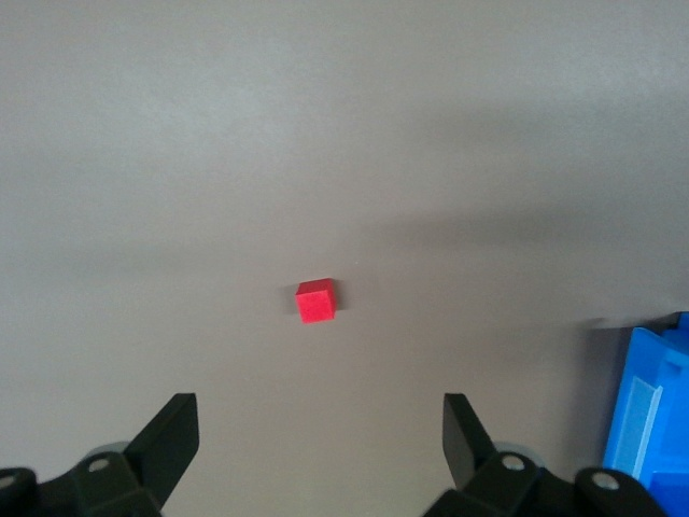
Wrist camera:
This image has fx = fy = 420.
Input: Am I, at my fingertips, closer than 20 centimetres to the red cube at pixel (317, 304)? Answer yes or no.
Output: no
